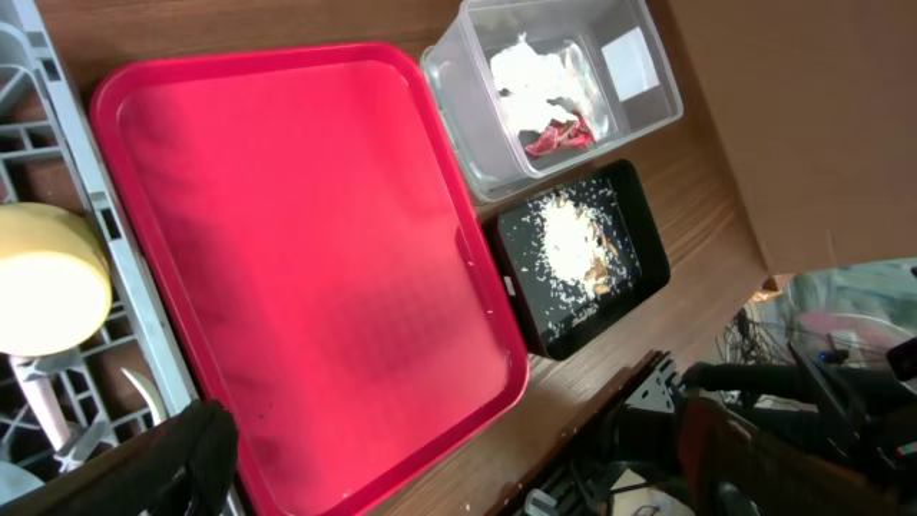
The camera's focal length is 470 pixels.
**Is the gripper to the left of the yellow-green cup at pixel x=46, y=280 in the image? Write 1 for yes and 0 for no.**
0

**what's the forward distance to the yellow-green cup at pixel x=46, y=280 from the fingertips along the gripper's axis
(Unit: cm) Tell me briefly.**
Approximately 13.3cm.

